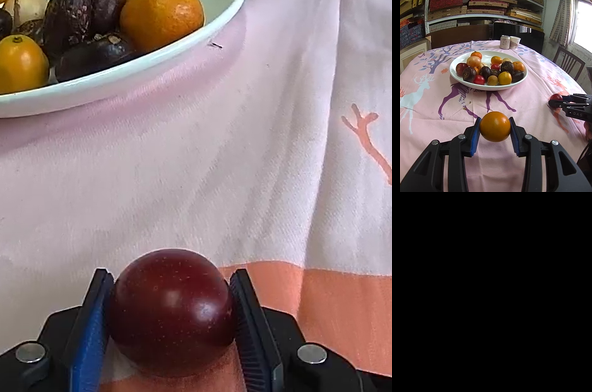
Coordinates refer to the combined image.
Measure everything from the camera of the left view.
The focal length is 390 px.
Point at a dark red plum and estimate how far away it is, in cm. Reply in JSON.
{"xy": [171, 310], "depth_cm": 9.8}
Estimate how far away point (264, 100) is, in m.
0.20
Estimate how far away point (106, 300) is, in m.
0.11
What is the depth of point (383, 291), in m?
0.12
